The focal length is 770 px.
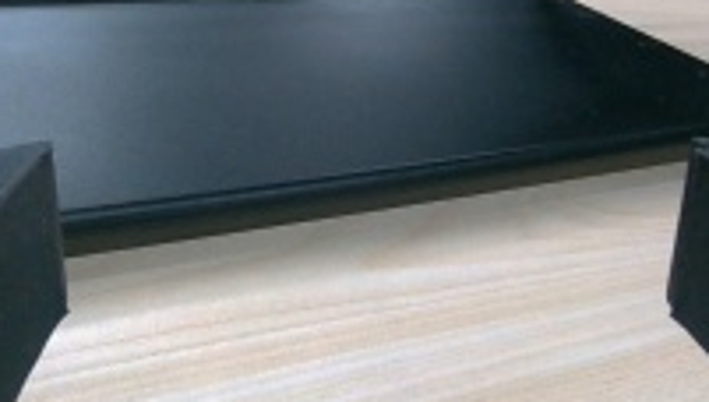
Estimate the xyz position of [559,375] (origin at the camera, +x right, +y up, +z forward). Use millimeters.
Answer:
(54, -46, 214)

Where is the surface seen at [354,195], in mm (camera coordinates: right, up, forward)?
(0, 2, 257)

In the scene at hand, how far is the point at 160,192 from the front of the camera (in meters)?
0.241

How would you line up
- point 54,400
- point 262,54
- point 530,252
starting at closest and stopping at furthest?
point 54,400 < point 530,252 < point 262,54

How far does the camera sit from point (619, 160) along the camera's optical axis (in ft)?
1.067

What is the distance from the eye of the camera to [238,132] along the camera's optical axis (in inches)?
11.11

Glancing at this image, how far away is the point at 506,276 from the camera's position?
0.251m

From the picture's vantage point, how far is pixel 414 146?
0.292m

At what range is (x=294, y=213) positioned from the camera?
25.3cm

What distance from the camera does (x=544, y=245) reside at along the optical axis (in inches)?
10.65

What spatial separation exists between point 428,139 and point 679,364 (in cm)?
11.8

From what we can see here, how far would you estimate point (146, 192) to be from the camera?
24.0 centimetres

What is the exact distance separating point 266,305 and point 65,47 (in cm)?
18.0

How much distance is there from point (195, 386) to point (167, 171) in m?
0.086

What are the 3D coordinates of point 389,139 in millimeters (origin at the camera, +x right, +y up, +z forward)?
(13, 24, 293)

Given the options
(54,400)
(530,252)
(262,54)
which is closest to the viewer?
(54,400)

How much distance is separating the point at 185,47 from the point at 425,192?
0.144 meters

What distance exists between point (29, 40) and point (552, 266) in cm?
24.1

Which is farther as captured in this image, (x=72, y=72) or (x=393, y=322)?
(x=72, y=72)

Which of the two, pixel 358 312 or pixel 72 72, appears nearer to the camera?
pixel 358 312

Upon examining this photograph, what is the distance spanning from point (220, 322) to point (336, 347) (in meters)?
0.033

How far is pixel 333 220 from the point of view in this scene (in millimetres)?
265

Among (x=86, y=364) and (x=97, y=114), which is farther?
(x=97, y=114)
